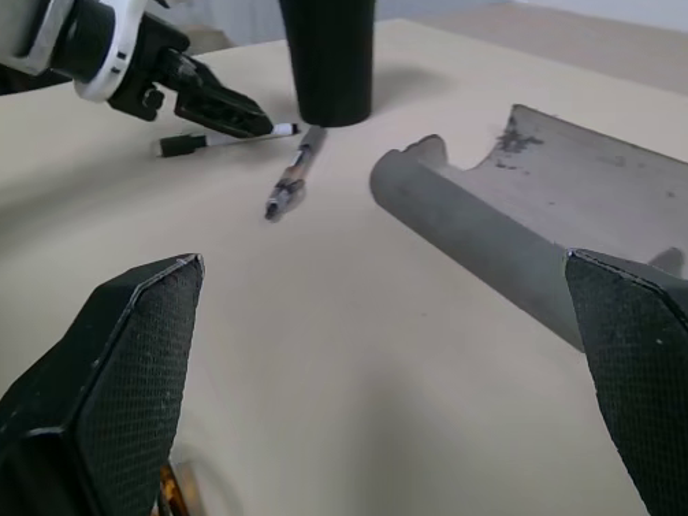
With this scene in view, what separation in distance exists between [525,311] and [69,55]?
28.8 cm

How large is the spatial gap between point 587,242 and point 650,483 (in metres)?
0.211

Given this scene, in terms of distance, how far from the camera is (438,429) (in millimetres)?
185

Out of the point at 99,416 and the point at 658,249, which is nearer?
the point at 99,416

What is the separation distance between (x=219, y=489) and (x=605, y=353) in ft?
0.439

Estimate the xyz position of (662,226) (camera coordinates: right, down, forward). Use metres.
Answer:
(0.157, -0.016, 0.268)

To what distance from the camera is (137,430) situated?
70 millimetres

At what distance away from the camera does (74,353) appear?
0.063 meters

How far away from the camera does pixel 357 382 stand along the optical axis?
0.677 feet

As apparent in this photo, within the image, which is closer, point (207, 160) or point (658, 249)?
point (658, 249)

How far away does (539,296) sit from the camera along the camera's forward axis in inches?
9.09

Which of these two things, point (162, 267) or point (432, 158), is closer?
point (162, 267)

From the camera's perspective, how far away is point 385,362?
0.215 meters

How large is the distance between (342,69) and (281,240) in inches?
6.23

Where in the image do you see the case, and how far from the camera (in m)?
(554,218), 0.288 m

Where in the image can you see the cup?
[328, 30]

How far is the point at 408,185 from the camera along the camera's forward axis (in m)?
0.285

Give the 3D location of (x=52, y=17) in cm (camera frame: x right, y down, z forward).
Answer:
(-16.4, -13.5, 29.2)

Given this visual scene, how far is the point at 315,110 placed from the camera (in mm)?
404
